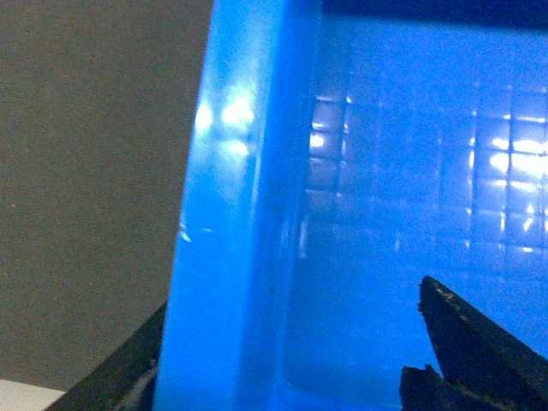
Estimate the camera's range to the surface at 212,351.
2.7 in
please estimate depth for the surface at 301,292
8.3 in
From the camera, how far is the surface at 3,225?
9.5 in
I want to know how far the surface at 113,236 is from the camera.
9.2 in
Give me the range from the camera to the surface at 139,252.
9.1 in
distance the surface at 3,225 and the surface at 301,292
8.4 in
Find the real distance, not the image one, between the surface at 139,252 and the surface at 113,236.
0.8 in
